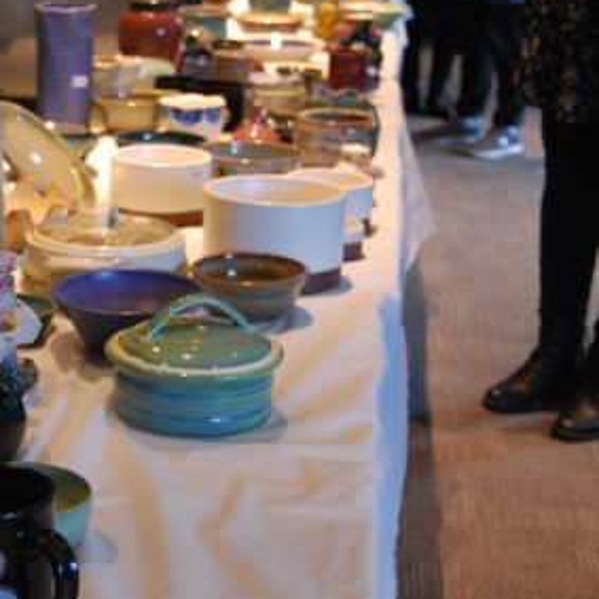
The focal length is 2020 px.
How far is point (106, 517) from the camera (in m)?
1.707
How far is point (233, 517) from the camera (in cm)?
170.8
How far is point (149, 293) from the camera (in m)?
2.079
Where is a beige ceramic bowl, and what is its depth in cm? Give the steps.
Position in the image: (100, 248)
Edge pixels: (24, 257), (183, 240)
Span in the image = sqrt((183 - 24)**2 + (257 - 240)**2) = 160 px
True span ~ 17.3 cm
Distance from the camera = focal length * true span / span in the image = 2020 * 17.3 / 160 = 218.4 cm
